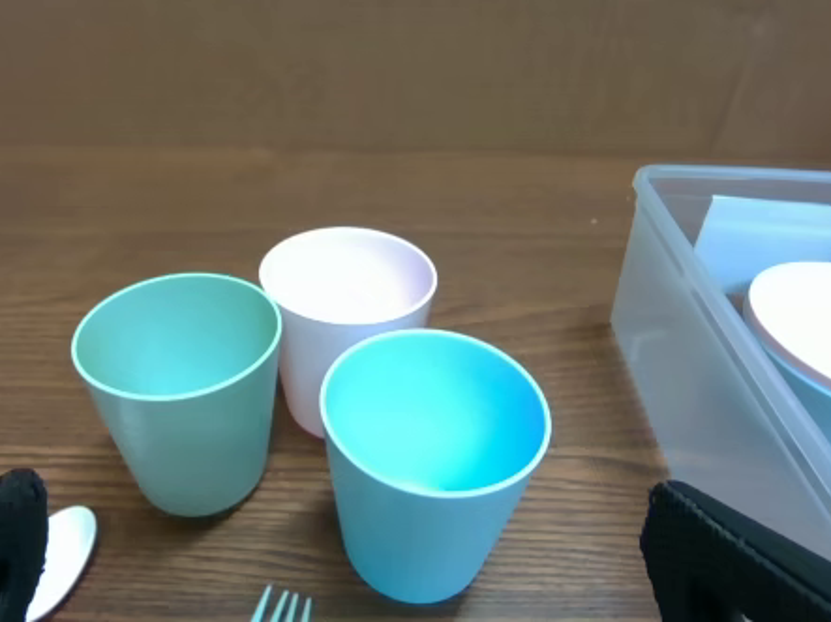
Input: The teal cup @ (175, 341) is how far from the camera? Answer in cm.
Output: 27.5
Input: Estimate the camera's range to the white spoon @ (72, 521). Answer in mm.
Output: 251
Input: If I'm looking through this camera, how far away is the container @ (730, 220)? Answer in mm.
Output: 332
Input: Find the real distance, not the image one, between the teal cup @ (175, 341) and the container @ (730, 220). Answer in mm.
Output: 300
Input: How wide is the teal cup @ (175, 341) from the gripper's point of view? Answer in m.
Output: 0.068
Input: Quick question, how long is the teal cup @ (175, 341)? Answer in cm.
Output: 9.9
